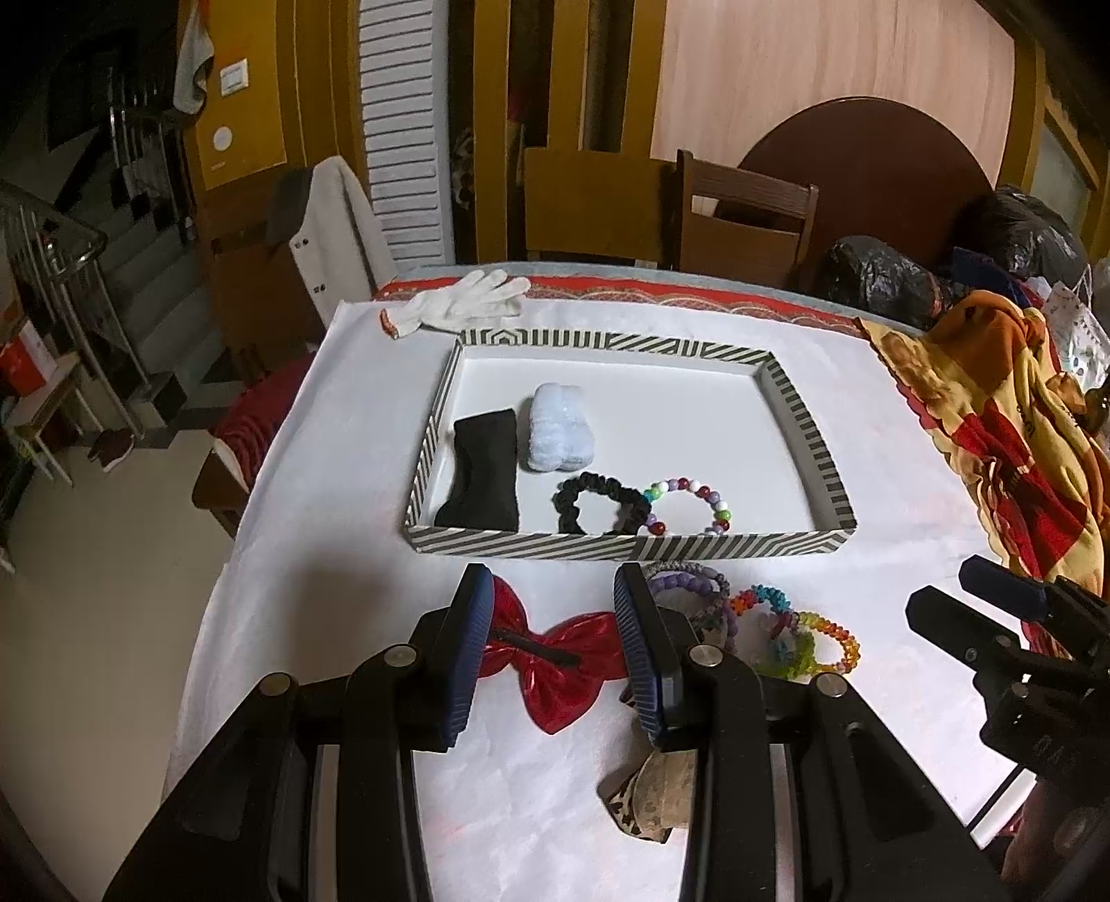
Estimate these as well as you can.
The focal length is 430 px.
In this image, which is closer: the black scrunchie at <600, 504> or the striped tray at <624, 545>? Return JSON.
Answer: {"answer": "striped tray"}
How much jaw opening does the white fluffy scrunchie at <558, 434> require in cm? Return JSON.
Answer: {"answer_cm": 4.6}
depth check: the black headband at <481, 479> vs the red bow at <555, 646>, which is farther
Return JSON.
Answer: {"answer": "black headband"}
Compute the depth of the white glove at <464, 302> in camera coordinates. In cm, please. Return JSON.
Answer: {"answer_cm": 48.8}
